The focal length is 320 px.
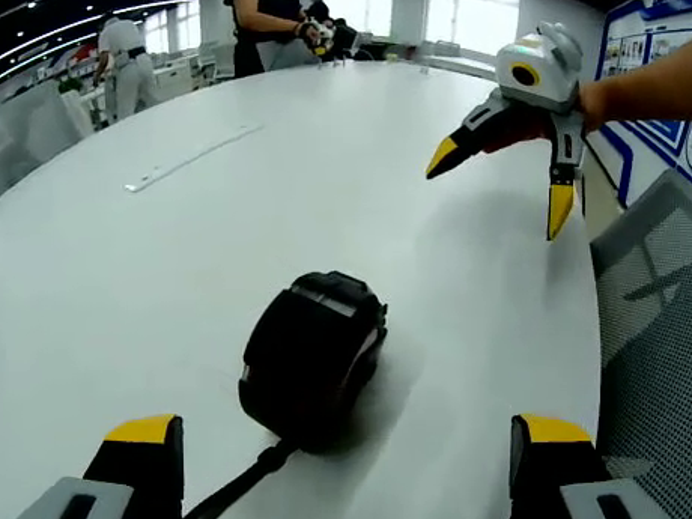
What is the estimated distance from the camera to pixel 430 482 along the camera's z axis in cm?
14.2

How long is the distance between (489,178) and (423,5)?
585.9 centimetres

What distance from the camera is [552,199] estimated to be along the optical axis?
0.226 metres

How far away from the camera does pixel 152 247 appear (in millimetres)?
292

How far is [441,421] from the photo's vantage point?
171 millimetres

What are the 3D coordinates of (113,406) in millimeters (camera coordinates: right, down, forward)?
(-166, 101, 162)

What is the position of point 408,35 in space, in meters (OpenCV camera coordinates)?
(1.064, -4.059, 4.635)

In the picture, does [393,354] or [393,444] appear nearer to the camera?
[393,444]

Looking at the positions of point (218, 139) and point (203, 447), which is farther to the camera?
point (218, 139)

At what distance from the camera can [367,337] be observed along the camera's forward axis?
0.139m

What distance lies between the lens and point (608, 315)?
10.37 inches

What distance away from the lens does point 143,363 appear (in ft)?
0.632

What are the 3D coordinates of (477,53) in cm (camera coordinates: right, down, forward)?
(225.8, -367.8, 442.0)

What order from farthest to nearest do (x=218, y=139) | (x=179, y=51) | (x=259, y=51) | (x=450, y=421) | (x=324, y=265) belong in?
(x=179, y=51), (x=259, y=51), (x=218, y=139), (x=324, y=265), (x=450, y=421)

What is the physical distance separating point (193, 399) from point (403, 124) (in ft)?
1.978

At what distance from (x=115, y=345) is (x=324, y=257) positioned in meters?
0.199

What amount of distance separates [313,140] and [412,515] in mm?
516

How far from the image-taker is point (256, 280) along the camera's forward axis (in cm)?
26.0

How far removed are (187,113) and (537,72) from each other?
81.4 cm

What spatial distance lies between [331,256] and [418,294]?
0.277ft

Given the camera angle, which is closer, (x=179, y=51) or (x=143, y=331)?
(x=143, y=331)

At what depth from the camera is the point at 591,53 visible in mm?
2650

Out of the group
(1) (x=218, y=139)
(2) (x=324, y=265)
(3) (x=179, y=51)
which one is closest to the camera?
(2) (x=324, y=265)
